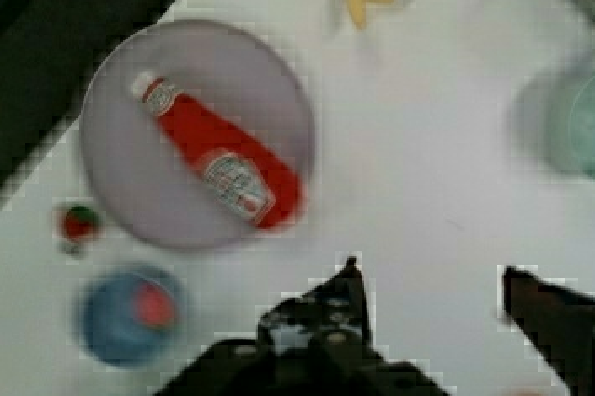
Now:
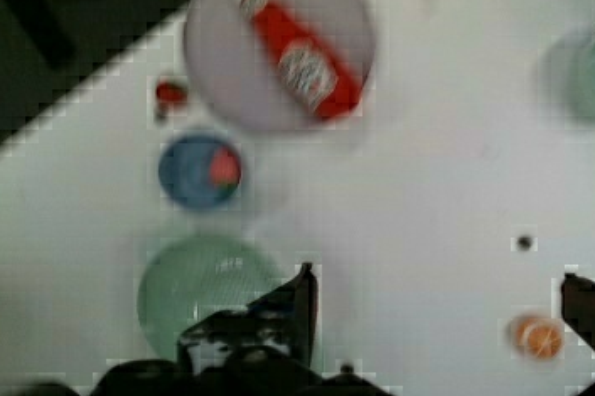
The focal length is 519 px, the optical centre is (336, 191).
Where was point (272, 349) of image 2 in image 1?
on the gripper
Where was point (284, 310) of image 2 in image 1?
on the gripper
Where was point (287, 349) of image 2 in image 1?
on the gripper
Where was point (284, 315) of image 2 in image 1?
on the gripper
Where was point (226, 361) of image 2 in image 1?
on the gripper
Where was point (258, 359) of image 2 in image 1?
on the gripper
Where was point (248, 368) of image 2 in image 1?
on the gripper
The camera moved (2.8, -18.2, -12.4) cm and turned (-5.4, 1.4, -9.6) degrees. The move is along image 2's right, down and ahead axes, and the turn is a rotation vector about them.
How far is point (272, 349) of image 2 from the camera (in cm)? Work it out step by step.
Same point in image 1: it moves with the camera, so can't triangulate
Depth by eye ≈ 10.3 cm
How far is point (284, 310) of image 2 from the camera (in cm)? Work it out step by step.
Same point in image 1: it moves with the camera, so can't triangulate
Depth by eye ≈ 12.5 cm
